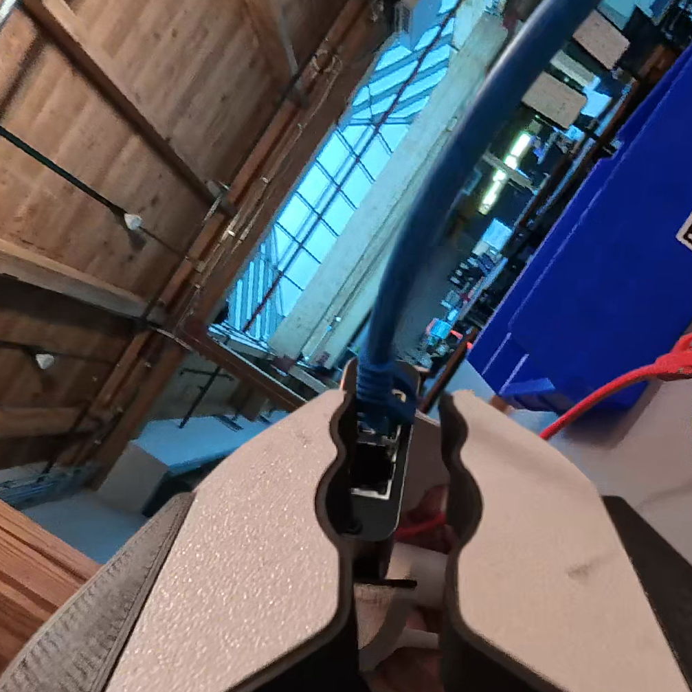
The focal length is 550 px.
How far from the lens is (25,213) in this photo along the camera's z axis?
3.905 metres

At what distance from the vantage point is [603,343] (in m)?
0.359

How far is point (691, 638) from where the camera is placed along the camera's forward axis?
6.1cm

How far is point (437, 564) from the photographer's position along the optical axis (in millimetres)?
220

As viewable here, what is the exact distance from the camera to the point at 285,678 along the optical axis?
0.062m

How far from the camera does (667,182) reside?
365 millimetres

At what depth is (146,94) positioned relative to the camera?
431.7 centimetres

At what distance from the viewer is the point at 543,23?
3.42 inches

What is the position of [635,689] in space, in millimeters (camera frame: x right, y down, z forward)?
(34, 40, 56)

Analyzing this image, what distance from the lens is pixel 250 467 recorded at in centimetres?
10.0
